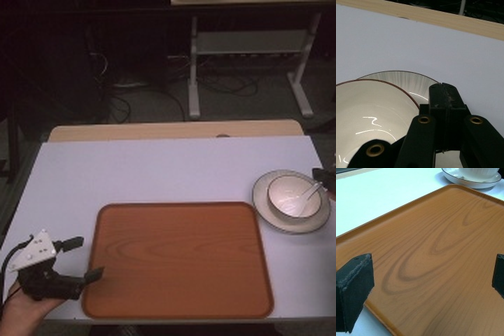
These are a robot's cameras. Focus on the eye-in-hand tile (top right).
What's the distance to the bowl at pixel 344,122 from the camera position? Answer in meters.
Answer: 0.151
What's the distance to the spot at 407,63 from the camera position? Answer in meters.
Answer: 0.250
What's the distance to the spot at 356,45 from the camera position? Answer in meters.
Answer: 0.280
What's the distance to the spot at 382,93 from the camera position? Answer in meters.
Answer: 0.143
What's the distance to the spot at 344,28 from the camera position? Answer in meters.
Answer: 0.315
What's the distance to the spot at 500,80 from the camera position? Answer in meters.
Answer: 0.228
